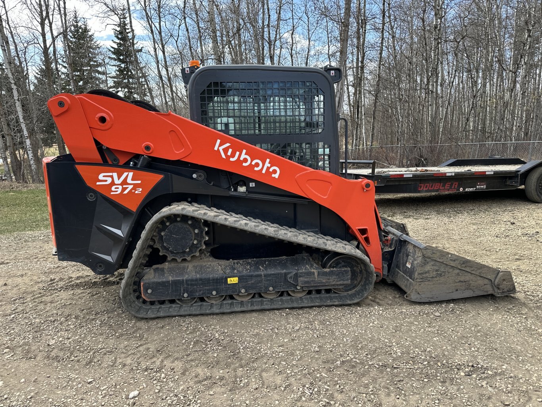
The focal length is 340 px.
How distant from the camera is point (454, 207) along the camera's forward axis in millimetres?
8383

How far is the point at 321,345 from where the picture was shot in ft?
9.21

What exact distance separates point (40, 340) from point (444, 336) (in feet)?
11.7

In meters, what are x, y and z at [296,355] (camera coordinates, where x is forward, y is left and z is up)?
(2.69, -0.20, -1.21)

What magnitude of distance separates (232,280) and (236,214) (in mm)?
633

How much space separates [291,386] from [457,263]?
2130 mm

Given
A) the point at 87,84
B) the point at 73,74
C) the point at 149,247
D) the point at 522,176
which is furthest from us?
the point at 87,84

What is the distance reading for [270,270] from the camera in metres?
3.31

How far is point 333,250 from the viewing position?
3219 millimetres

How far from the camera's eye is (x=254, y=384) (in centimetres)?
239

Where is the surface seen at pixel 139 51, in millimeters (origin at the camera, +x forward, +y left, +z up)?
(21828, 8507, 9828)

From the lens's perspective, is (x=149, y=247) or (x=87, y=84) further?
(x=87, y=84)

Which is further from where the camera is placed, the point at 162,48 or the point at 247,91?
the point at 162,48

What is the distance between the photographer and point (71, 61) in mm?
17766

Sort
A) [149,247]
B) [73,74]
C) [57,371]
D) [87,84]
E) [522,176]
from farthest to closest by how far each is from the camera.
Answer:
[87,84]
[73,74]
[522,176]
[149,247]
[57,371]

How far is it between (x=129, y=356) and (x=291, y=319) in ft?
4.71

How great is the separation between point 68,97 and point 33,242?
15.9 feet

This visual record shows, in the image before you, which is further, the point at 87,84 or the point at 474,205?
the point at 87,84

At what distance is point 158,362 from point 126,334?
1.87 ft

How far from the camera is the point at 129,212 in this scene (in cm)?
315

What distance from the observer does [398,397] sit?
88.0 inches

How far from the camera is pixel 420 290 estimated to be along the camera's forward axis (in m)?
3.43

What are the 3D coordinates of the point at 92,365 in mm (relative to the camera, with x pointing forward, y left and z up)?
(2660, 1409, -1276)
